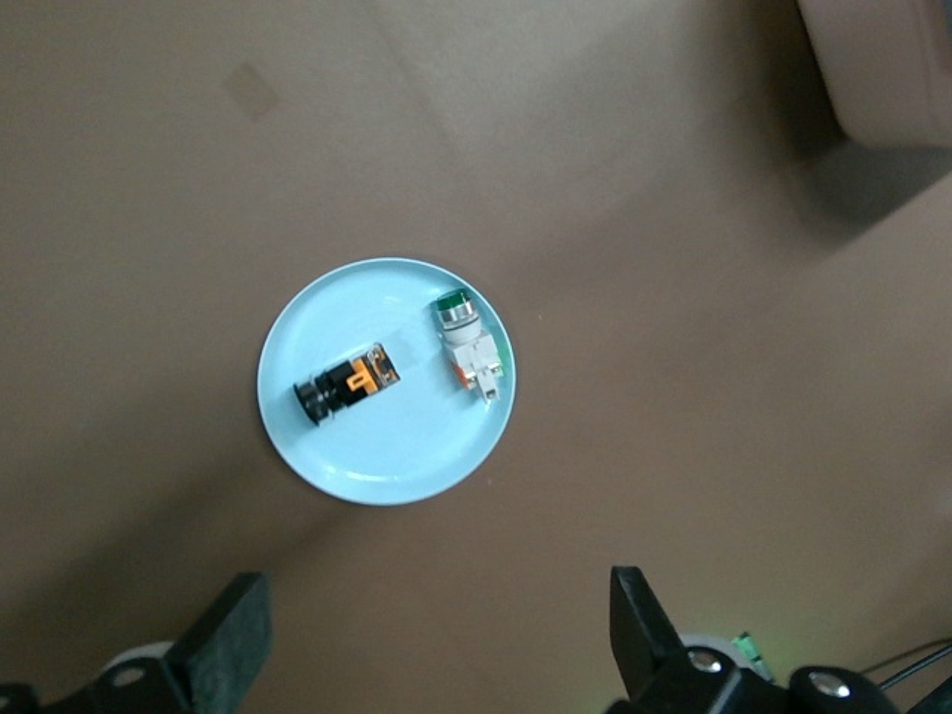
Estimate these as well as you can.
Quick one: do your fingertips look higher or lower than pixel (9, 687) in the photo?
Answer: higher
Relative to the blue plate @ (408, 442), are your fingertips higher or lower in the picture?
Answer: lower
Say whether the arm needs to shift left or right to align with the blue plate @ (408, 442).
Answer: left
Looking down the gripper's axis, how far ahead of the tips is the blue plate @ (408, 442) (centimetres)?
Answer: 28.1 cm
